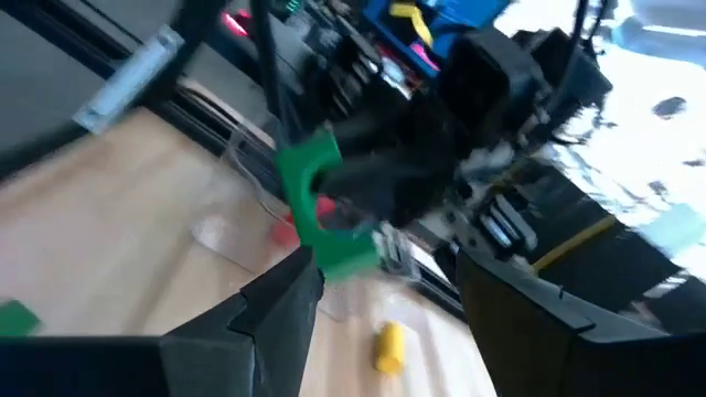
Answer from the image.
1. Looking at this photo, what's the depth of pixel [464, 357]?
60.7 centimeters
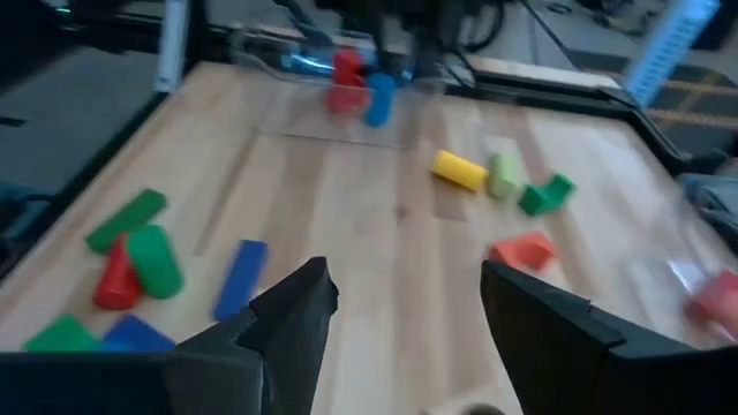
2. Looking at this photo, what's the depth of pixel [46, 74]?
197.7 centimeters
